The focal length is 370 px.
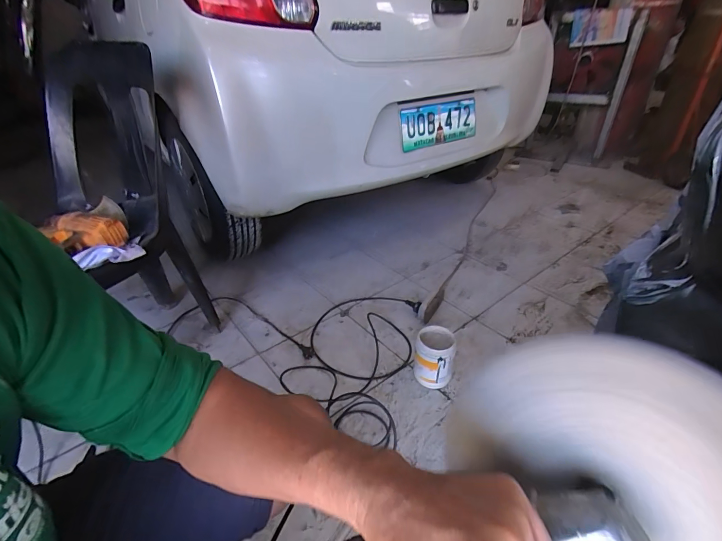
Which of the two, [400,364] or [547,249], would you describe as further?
[547,249]

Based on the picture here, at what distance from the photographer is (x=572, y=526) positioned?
24.3 centimetres

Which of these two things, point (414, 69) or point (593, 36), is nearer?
point (414, 69)

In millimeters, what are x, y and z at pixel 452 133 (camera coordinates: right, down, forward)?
(336, -503, 1358)

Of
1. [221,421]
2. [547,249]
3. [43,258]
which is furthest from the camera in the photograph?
[547,249]

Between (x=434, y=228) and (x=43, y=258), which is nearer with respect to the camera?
(x=43, y=258)

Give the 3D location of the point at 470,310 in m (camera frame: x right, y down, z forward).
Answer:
(0.356, 0.129, 1.201)

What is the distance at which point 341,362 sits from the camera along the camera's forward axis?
3.332ft

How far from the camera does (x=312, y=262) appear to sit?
1.41 metres

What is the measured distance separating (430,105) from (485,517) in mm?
1252

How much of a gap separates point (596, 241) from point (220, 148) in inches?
58.22

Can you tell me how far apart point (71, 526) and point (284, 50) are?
0.95 meters

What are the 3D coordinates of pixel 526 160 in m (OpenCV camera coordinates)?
(1.058, -0.703, 2.356)

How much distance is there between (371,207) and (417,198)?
26.0cm

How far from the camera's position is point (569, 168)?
2.25 meters

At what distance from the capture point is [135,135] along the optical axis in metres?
0.87

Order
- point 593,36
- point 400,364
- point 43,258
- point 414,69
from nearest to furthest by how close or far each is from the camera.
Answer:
point 43,258
point 400,364
point 414,69
point 593,36

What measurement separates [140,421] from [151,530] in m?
0.22

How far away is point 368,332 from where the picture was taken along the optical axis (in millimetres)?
1120

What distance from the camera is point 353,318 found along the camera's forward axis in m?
1.16

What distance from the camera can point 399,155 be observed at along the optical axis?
1229 millimetres

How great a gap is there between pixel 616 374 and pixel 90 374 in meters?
0.39

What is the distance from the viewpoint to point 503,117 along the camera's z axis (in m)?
1.41
